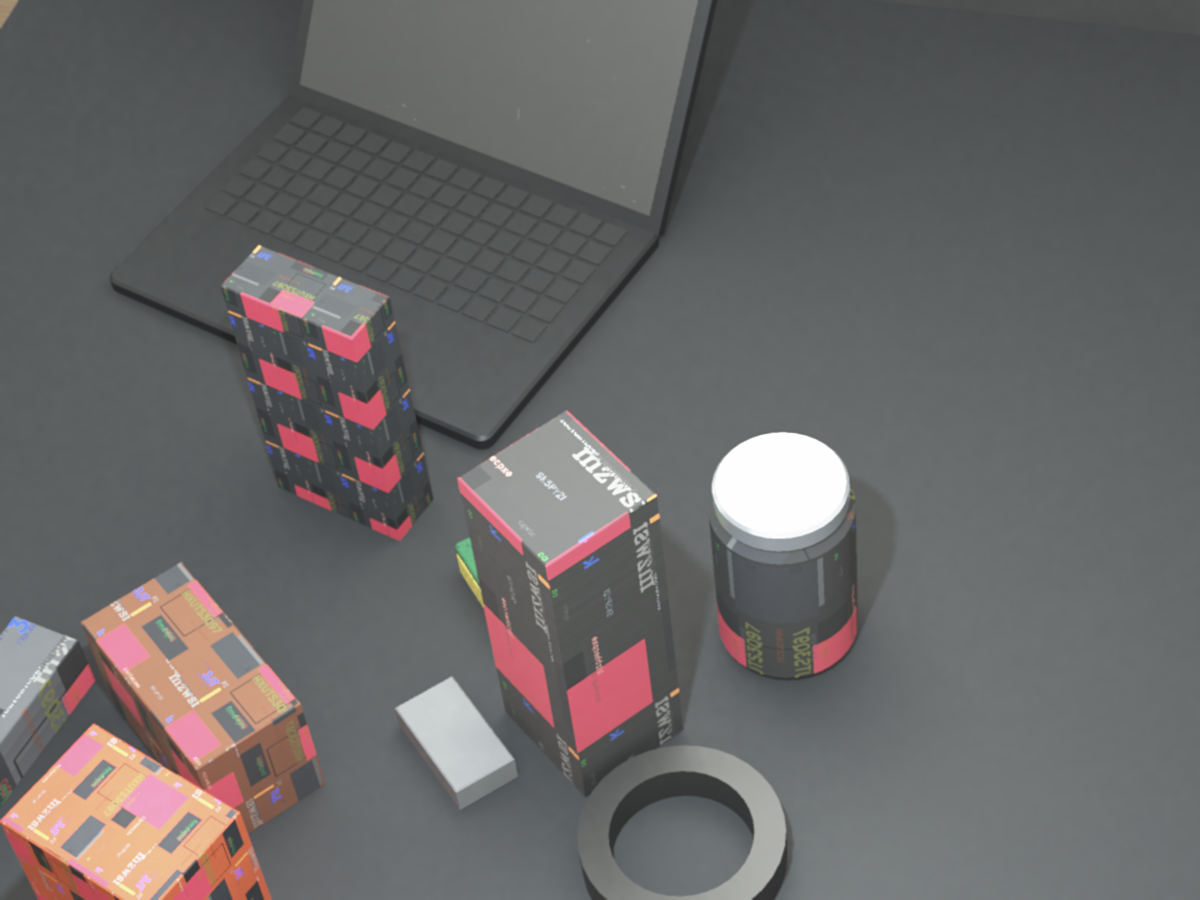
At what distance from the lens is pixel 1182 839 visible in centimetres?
130.7

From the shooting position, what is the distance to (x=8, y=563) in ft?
4.92

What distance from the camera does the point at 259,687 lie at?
4.358ft

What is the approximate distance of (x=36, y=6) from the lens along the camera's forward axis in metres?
1.85

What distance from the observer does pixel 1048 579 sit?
1424mm

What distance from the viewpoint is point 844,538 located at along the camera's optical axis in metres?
1.32

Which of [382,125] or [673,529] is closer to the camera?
[673,529]

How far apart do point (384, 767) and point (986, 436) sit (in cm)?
40.9

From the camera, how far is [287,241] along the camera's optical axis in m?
1.64

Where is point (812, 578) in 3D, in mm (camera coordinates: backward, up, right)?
(-1326, -68, 112)

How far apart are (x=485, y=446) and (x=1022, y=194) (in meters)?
0.39

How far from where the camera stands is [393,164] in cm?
168.3

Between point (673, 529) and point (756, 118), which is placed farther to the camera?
point (756, 118)

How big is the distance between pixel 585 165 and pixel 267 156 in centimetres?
22.5

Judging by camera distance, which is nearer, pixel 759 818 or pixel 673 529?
pixel 759 818

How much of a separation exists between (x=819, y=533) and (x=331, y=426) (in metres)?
0.30

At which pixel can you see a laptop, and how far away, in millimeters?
(454, 183), 1664 millimeters

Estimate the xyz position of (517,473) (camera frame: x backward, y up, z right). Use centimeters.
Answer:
(-124.4, -1.2, -4.1)
